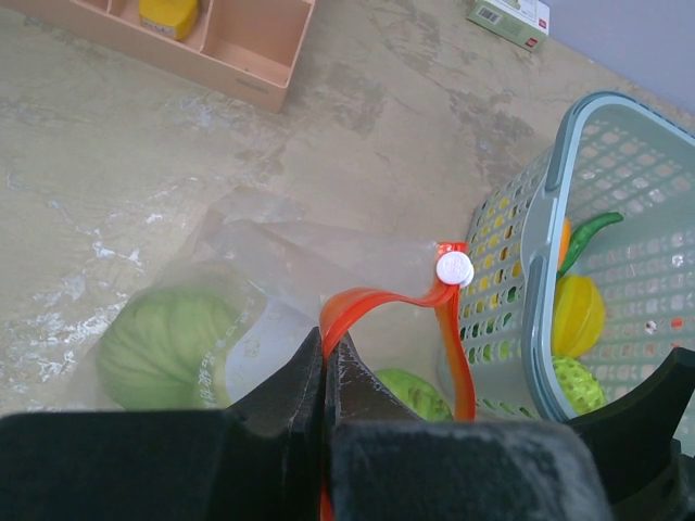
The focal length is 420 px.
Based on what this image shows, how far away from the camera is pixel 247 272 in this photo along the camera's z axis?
0.38 meters

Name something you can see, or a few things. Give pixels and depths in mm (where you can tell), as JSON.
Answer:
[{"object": "green chili", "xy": [592, 230], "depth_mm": 455}, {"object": "clear zip-top bag", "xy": [261, 261]}, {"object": "yellow fruit", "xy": [579, 315], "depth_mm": 432}, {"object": "basket", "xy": [543, 217], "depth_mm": 305}]

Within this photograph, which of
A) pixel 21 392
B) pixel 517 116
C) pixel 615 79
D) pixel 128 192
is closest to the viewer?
pixel 21 392

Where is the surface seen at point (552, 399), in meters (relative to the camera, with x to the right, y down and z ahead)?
(0.119, 0.081, 0.250)

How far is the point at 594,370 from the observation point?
43.1 centimetres

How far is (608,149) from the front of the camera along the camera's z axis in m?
0.39

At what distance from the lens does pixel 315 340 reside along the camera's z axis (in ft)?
0.42

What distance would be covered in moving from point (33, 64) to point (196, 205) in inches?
7.34

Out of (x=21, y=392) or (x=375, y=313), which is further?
(x=375, y=313)

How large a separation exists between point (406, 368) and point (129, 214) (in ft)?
0.94

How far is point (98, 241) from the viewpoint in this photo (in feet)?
1.14

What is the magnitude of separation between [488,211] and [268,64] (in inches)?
10.90

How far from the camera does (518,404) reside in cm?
30.0

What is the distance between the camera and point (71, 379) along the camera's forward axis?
318 millimetres

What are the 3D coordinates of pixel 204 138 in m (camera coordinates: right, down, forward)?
(-0.142, -0.121, 0.403)

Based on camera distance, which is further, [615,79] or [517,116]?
[615,79]

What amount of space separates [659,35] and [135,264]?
74.0 centimetres

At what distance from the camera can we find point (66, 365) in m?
0.32
